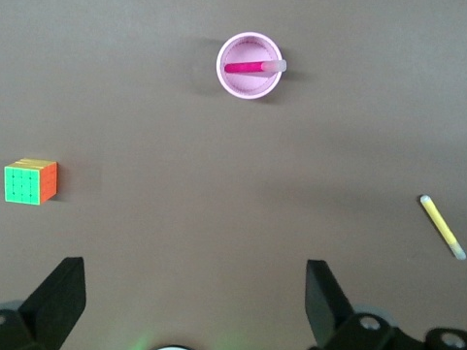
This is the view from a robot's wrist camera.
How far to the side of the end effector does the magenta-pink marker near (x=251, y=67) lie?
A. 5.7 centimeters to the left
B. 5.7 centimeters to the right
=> B
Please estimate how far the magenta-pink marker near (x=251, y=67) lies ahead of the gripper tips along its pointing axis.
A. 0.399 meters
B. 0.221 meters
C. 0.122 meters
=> A
